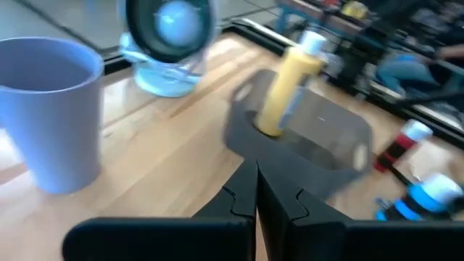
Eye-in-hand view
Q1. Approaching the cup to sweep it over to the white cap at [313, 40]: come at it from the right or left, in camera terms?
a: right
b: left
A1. b

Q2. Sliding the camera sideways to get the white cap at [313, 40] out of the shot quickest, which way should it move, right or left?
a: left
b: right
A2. a

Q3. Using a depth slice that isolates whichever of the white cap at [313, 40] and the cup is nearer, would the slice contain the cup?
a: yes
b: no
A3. a

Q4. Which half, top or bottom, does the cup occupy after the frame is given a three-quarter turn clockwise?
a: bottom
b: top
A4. a

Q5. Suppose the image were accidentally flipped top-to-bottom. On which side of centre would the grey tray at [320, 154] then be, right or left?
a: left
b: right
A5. b

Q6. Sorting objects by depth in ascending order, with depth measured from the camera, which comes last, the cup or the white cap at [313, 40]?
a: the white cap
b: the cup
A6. a

